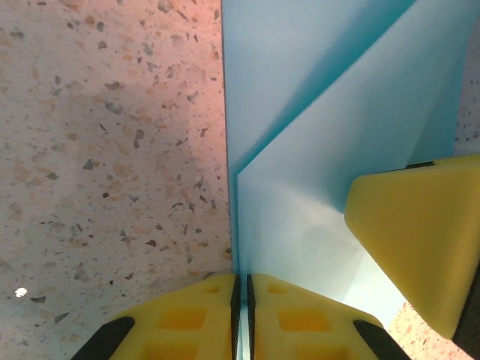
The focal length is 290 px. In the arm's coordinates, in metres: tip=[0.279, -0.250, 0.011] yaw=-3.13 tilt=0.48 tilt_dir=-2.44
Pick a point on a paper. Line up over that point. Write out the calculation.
Paper: pixel (342, 89)
Spot straight below the gripper: (242, 284)
Offset right in the picture: about 0.036 m
Offset up in the picture: about 0.062 m
Picture right, in the arm's axes = (cos(yaw), sin(yaw)) = (cos(-3.13), sin(-3.13)) = (-1.000, -0.012)
Picture up, in the arm's axes = (-sin(yaw), cos(yaw)) = (0.012, -1.000)
Move = offset right * picture right + offset up * picture up = 0.036 * (-1.000, -0.012) + 0.062 * (0.012, -1.000) = (-0.035, -0.062) m
Target = tip + move = (0.279, -0.250) + (-0.035, -0.062) = (0.244, -0.312) m
Length of the move = sqrt((-0.035)^2 + (-0.062)^2) = 0.071 m
Lined up already (within 0.02 m)? 0.071 >= 0.02, so no
